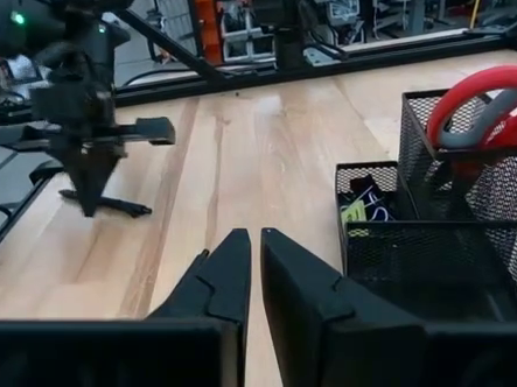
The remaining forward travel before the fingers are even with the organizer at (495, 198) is 11 cm.
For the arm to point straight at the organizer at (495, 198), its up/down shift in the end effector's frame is 3 cm down.
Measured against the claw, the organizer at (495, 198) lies right.
